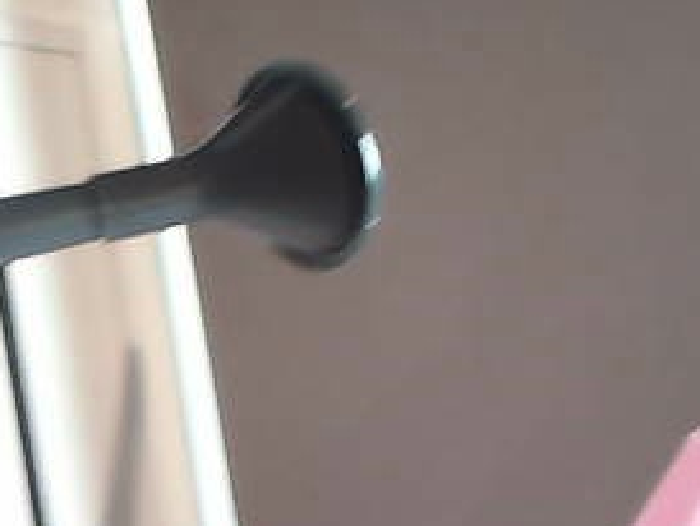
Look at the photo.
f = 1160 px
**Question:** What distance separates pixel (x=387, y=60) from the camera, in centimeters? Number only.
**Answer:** 57.5

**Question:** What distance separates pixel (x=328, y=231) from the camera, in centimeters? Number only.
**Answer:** 29.1

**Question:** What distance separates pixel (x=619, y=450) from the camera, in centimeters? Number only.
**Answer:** 54.3

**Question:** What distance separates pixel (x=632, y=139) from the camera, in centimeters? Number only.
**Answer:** 52.8

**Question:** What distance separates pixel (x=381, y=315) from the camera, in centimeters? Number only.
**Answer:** 58.9

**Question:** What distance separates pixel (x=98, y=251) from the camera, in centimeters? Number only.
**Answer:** 59.3

